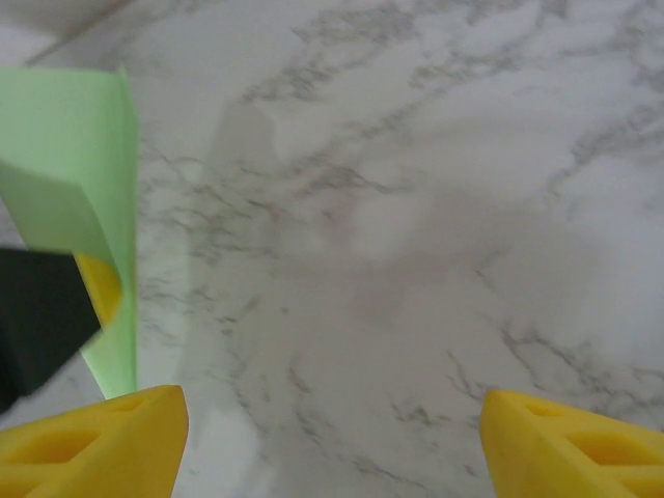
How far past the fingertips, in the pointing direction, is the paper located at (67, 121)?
12.9cm
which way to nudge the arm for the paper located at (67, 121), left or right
left
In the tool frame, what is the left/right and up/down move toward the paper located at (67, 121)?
12.7cm to the left / 4.8cm up
